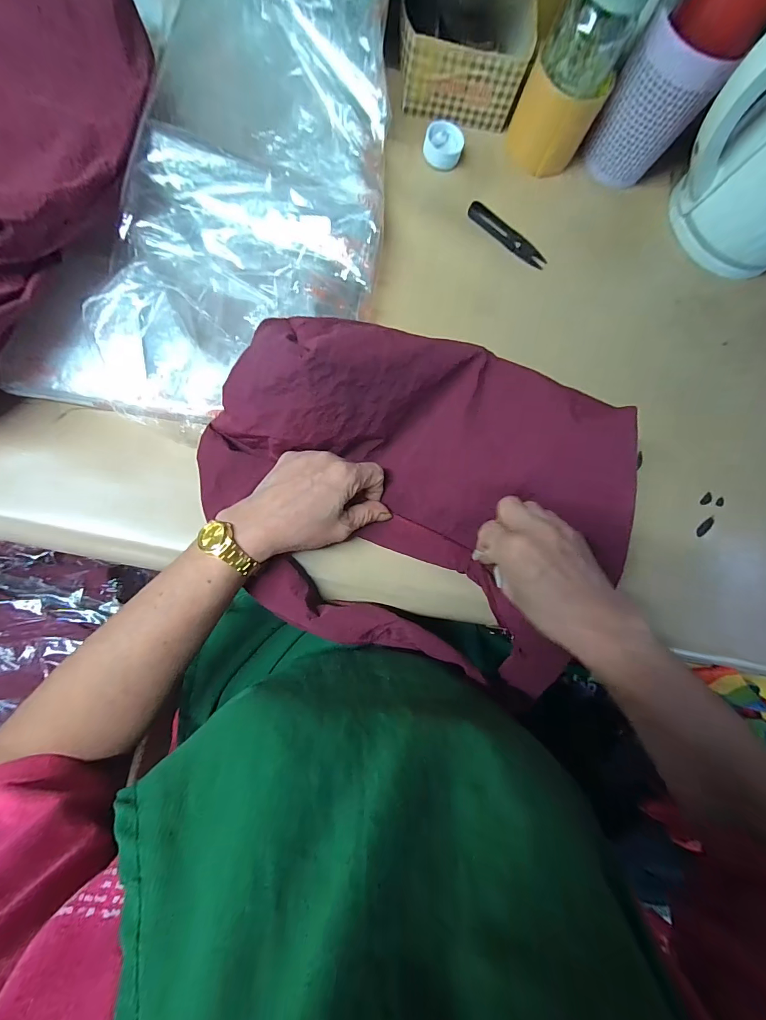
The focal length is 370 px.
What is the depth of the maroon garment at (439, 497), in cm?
30.6
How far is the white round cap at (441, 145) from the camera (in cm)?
40.7
